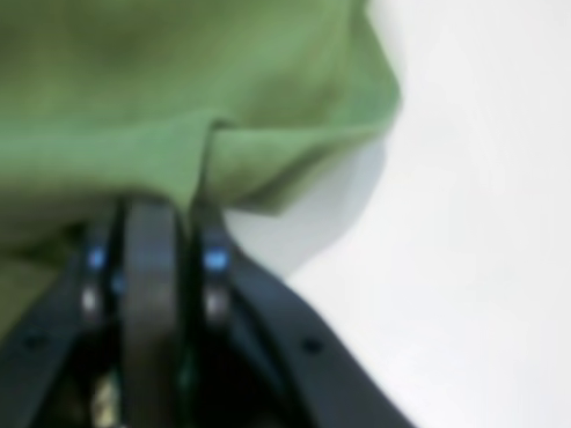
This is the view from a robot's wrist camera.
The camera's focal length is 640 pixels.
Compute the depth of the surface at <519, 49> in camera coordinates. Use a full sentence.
The distance between the lens and the surface at <519, 49> is 9.4 inches.
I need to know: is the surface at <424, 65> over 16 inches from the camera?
nope
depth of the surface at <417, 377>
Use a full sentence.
From the lens, the surface at <417, 377> is about 9.3 inches away.
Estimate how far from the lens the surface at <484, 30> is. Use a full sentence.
The surface at <484, 30> lies at roughly 9.4 inches from the camera.
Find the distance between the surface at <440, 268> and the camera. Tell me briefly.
The depth of the surface at <440, 268> is 9.4 inches.
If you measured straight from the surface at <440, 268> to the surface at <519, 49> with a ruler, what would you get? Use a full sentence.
The direct distance between the surface at <440, 268> and the surface at <519, 49> works out to 3.1 inches.
